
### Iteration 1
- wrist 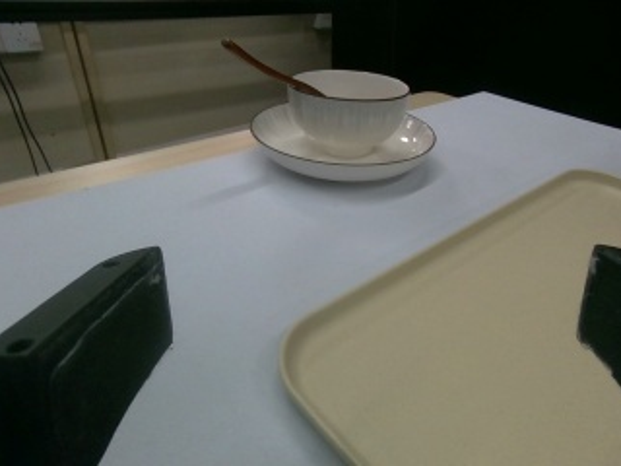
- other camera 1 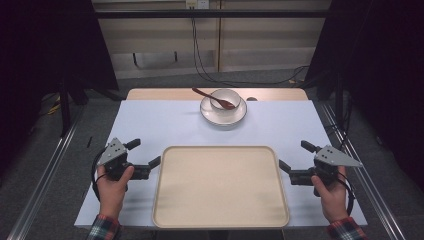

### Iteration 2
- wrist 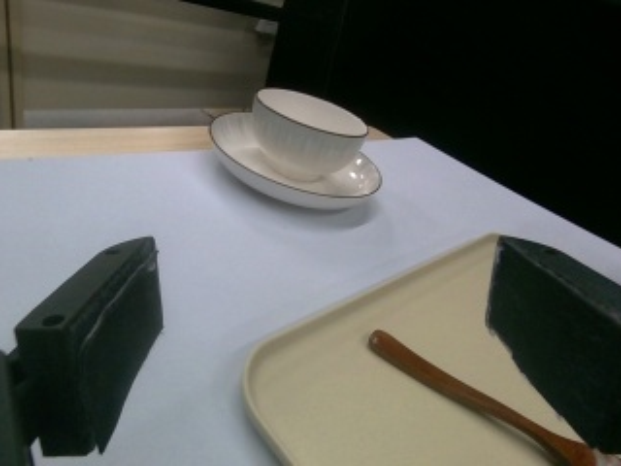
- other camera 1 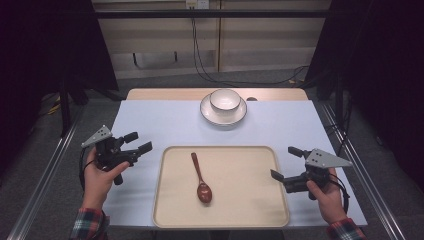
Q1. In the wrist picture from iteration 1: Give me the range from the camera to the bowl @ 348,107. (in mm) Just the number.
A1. 349

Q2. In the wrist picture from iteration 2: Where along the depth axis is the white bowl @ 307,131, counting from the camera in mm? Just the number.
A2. 361

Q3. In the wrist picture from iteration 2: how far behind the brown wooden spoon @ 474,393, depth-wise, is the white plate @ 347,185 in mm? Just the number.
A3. 195

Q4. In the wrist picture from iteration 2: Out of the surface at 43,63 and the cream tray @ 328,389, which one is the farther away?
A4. surface at 43,63

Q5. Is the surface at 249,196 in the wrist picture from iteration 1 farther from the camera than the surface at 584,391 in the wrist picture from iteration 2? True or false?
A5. true

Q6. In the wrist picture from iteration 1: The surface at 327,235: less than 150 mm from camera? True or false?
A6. false

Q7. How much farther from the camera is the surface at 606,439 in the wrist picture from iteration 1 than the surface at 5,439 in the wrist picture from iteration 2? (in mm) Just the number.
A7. 130

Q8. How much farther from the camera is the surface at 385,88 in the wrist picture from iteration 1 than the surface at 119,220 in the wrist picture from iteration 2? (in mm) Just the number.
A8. 131

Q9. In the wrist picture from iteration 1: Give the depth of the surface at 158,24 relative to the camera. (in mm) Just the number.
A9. 1402

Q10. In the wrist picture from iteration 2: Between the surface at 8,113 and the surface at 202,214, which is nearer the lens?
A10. surface at 202,214

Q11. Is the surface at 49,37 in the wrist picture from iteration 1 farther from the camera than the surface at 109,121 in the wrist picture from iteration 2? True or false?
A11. false

